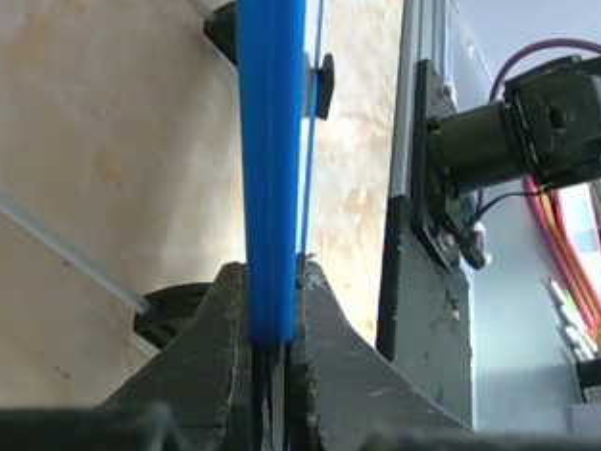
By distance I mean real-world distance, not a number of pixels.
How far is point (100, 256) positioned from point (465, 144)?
14.66 inches

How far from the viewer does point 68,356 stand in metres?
0.221

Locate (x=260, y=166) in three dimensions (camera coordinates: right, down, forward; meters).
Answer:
(-0.004, -0.006, 0.079)

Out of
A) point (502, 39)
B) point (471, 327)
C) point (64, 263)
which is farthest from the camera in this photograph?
point (502, 39)

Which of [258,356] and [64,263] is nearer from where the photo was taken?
[258,356]

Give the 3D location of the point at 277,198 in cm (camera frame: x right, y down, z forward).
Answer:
(-0.3, -0.3, 8.2)

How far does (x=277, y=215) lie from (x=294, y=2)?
2.5 cm

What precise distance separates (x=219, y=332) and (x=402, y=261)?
384 mm

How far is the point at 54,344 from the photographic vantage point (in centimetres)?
21.7

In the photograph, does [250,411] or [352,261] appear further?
[352,261]

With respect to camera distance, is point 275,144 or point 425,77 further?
point 425,77

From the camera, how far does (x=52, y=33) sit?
9.68 inches

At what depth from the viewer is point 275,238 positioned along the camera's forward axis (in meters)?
0.086

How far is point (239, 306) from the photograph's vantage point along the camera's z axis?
0.382 ft

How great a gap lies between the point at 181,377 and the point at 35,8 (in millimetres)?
191

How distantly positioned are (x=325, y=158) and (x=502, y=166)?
18.5cm

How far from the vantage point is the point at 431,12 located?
720 millimetres

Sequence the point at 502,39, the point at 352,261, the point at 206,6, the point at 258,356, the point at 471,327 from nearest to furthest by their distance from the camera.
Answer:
1. the point at 258,356
2. the point at 206,6
3. the point at 352,261
4. the point at 471,327
5. the point at 502,39

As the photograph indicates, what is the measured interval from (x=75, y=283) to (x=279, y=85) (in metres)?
0.176

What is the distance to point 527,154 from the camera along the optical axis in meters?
0.538

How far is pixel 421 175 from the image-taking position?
0.537m

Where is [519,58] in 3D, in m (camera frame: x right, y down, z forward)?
(0.240, -0.184, 0.824)

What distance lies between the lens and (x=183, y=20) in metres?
0.322
